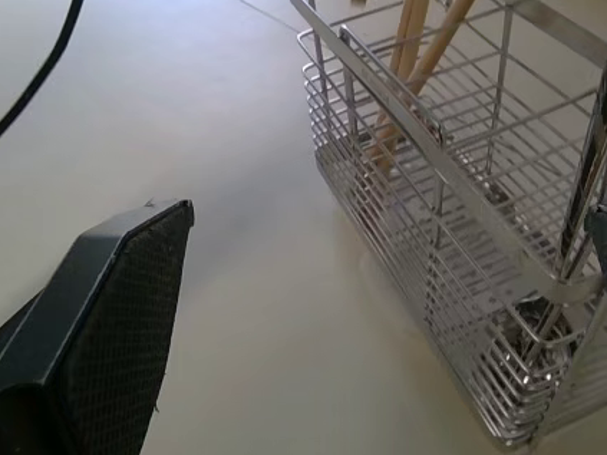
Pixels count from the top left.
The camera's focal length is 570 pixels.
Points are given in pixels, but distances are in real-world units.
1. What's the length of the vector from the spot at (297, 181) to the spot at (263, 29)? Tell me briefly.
Estimated: 8.3 inches.
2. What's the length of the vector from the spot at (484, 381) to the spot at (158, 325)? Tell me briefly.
Estimated: 7.8 inches.
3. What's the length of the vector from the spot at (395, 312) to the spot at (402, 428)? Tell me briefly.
Estimated: 2.4 inches.
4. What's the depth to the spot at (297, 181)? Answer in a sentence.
The depth is 14.8 inches.
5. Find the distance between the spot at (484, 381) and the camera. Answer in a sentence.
The camera is 9.8 inches from the spot at (484, 381).
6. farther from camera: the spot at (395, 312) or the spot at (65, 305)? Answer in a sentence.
The spot at (395, 312) is further away.
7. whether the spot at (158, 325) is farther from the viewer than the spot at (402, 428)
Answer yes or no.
No
